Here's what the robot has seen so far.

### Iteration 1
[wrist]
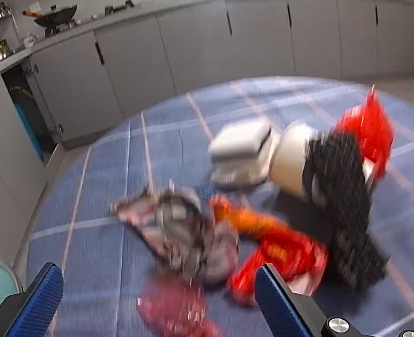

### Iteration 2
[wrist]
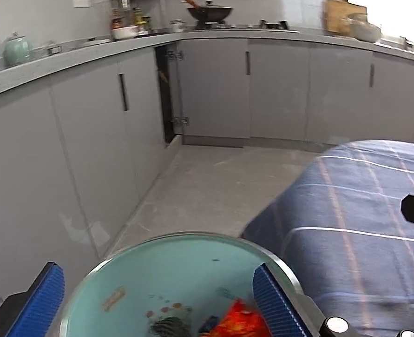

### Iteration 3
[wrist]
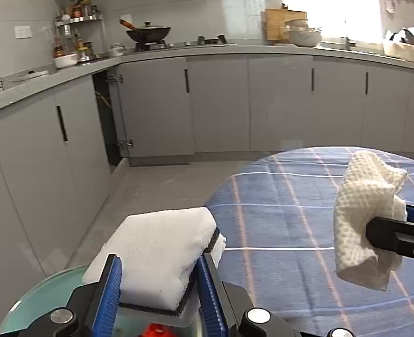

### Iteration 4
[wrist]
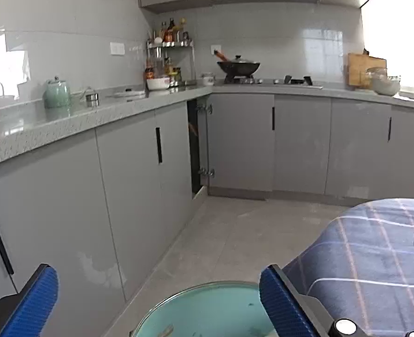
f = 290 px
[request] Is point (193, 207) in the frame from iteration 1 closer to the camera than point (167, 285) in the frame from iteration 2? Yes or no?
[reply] yes
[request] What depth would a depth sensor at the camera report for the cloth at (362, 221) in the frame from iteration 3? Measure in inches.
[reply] ~5.9 in
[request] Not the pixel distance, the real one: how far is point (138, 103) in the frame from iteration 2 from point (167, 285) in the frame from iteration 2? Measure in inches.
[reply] ~38.7 in
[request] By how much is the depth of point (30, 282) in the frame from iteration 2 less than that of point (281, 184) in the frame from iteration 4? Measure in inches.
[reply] 53.3 in
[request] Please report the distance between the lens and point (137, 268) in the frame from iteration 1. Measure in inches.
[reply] ~8.8 in
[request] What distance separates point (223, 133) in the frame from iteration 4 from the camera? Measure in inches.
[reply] ~75.5 in
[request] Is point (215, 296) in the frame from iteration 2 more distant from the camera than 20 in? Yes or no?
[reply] no
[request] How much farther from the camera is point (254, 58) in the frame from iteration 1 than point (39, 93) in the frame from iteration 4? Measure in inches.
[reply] 24.3 in
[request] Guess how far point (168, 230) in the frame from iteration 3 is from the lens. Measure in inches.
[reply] ~5.2 in
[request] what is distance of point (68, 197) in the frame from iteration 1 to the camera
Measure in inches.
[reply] ~12.4 in
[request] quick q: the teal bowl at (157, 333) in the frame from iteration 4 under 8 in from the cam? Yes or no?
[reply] no
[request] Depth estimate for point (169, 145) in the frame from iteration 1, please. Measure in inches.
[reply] ~15.5 in
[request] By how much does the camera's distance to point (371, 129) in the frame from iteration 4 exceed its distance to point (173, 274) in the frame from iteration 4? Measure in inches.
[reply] ~15.9 in
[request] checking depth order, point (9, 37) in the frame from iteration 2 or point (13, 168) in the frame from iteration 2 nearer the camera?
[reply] point (13, 168) in the frame from iteration 2
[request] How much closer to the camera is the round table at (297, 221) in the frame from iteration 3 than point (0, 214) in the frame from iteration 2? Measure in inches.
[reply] 5.0 in
